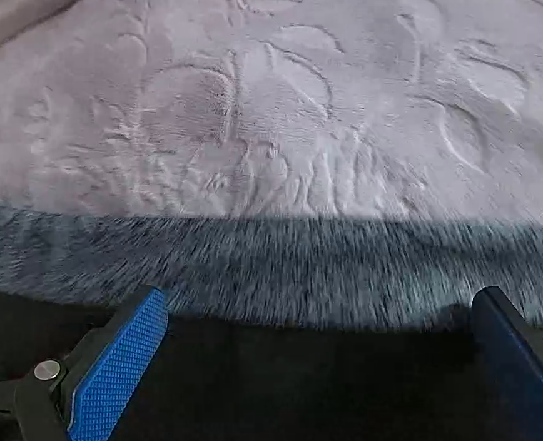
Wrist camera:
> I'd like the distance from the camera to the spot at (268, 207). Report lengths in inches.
About 5.9 in.
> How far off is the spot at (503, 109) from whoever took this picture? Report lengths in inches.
It's roughly 5.5 in from the lens.
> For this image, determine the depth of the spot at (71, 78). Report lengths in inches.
Roughly 8.1 in.
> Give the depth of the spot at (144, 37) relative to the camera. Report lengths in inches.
Depth: 7.5 in.
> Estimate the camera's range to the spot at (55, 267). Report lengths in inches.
Estimated at 6.7 in.
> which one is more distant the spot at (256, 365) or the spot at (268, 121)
The spot at (268, 121), I'd say.
